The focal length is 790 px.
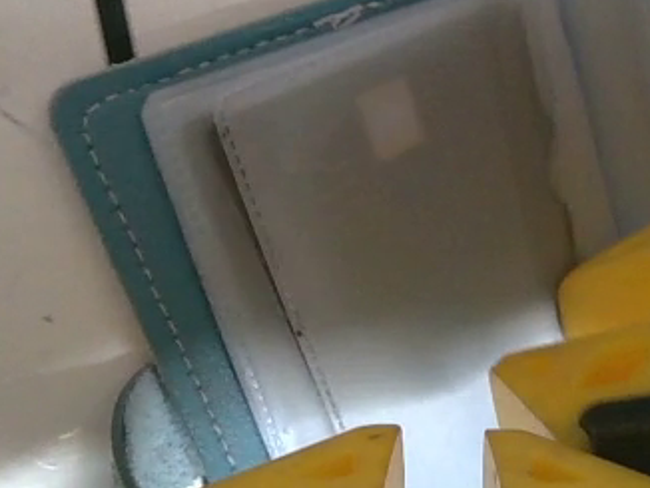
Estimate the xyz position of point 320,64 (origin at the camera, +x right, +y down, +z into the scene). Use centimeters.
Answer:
(-0.1, -2.7, 11.9)

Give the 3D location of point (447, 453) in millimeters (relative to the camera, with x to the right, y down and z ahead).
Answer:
(23, 38, 145)

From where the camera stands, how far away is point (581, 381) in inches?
3.84

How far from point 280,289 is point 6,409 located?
4.1cm

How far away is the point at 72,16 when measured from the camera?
4.24 inches

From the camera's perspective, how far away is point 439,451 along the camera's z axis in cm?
14.4

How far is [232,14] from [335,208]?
3.3cm

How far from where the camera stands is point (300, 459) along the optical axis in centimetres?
8.4

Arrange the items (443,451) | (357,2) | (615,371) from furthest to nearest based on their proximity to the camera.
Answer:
1. (443,451)
2. (357,2)
3. (615,371)

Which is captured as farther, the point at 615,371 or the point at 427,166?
the point at 427,166

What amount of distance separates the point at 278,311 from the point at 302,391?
0.014 m

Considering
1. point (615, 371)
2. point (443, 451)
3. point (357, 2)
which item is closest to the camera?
point (615, 371)

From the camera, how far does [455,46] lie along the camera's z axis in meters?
0.124

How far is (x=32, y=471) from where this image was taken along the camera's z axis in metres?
0.121

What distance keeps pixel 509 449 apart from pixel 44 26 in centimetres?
7.9

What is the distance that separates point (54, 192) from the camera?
0.112 m

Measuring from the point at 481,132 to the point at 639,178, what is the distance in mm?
37

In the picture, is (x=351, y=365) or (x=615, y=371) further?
(x=351, y=365)

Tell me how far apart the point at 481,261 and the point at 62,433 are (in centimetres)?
7.0

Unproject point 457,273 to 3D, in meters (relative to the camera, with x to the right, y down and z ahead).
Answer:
(0.023, 0.005, 0.135)

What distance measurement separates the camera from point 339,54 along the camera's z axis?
120 mm

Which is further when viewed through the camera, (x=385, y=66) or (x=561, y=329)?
(x=561, y=329)

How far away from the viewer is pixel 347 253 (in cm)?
12.7
